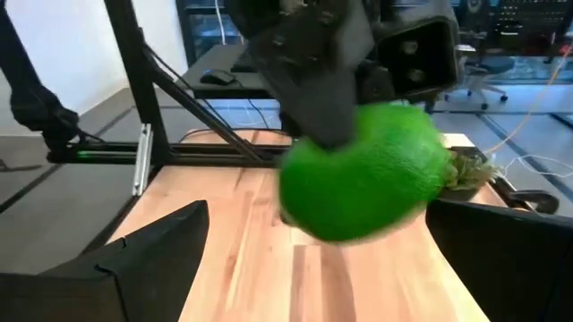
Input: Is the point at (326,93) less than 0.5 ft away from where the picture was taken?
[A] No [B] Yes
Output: B
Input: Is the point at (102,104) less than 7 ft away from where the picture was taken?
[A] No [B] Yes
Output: A
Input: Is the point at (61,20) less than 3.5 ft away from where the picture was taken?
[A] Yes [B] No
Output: B
